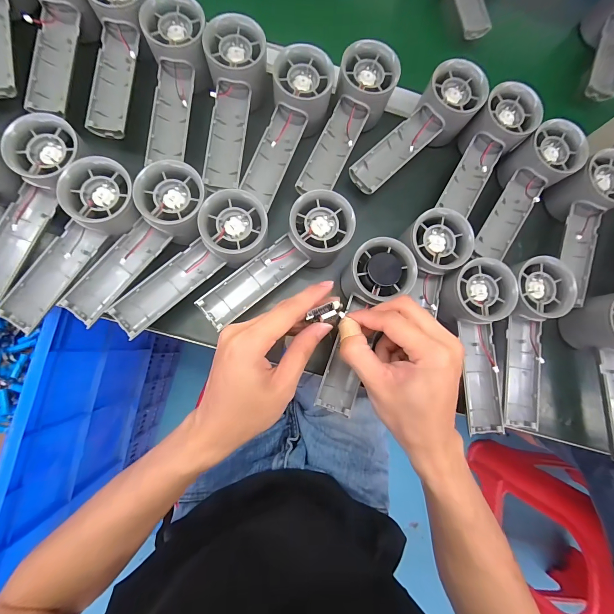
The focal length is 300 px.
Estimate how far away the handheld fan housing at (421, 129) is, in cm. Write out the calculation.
Edge pixels: (476, 65), (364, 194)
True span: about 17.8 cm
Apparent span = sqrt((476 - 364)^2 + (194 - 65)^2) = 171 px
Depth = focal length * true span / apparent span = 300 * 17.8 / 171 = 31.2 cm
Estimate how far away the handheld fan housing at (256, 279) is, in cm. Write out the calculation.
Edge pixels: (344, 197), (215, 329)
True span: about 16.5 cm
Apparent span = sqrt((344 - 215)^2 + (329 - 197)^2) = 185 px
Depth = focal length * true span / apparent span = 300 * 16.5 / 185 = 26.8 cm
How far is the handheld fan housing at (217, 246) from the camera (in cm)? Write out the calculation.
Edge pixels: (118, 325), (262, 203)
True span: about 16.8 cm
Apparent span = sqrt((262 - 118)^2 + (325 - 203)^2) = 189 px
Depth = focal length * true span / apparent span = 300 * 16.8 / 189 = 26.7 cm
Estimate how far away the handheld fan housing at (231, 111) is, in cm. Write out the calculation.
Edge pixels: (233, 13), (233, 187)
True span: about 16.3 cm
Apparent span = 187 - 13 = 174 px
Depth = focal length * true span / apparent span = 300 * 16.3 / 174 = 28.1 cm
